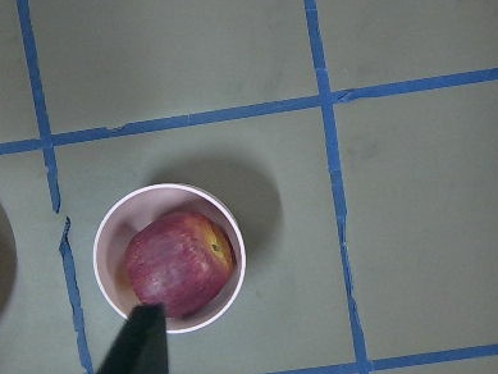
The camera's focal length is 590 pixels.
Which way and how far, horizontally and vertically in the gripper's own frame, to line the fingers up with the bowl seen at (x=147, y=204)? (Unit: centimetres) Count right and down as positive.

-14.5, 6.7

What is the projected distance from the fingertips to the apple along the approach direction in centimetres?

29.6

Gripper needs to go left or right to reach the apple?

left

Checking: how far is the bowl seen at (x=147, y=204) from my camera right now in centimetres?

50.9

